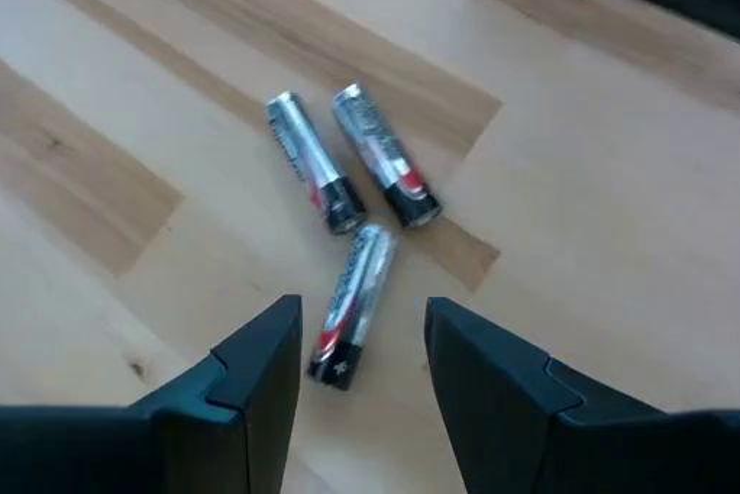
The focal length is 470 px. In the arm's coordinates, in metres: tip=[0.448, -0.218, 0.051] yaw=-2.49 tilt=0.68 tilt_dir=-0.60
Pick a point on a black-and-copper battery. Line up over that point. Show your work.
Black-and-copper battery: at (352, 306)
Going straight down, the gripper lands at: (390, 334)
Offset right in the image ≈ -0.008 m
Offset up in the image ≈ 0.007 m
Image right, in the arm's axes = (cos(yaw), sin(yaw)) = (cos(-2.49), sin(-2.49)) = (-0.795, -0.606)
Image up, in the arm's axes = (-sin(yaw), cos(yaw)) = (0.606, -0.795)
Move = offset right × image right + offset up × image up = -0.008 × (-0.795, -0.606) + 0.007 × (0.606, -0.795) = (0.011, -0.001) m
Target = tip + move = (0.448, -0.218) + (0.011, -0.001) = (0.459, -0.219) m
Length of the move = √(0.011² + (-0.001)²) = 0.011 m
Lined up before moving (within 0.02 m)? 0.011 < 0.02, so yes
